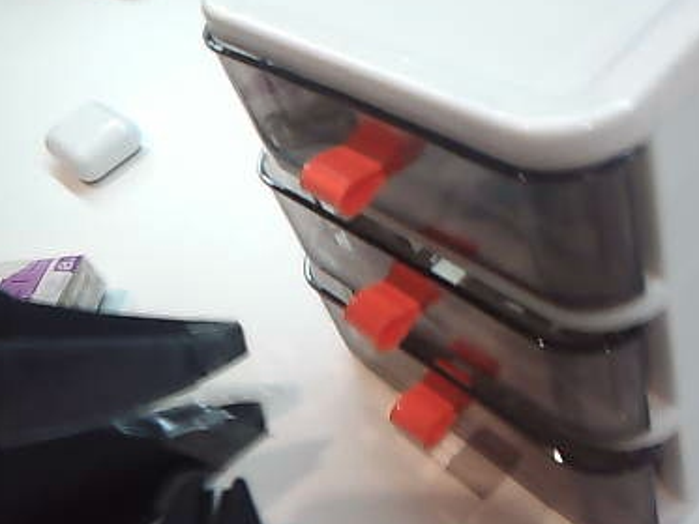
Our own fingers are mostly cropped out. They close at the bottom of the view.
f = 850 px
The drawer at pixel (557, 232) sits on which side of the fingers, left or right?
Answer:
right
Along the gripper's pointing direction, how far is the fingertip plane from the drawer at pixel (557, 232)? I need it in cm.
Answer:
about 7.8 cm
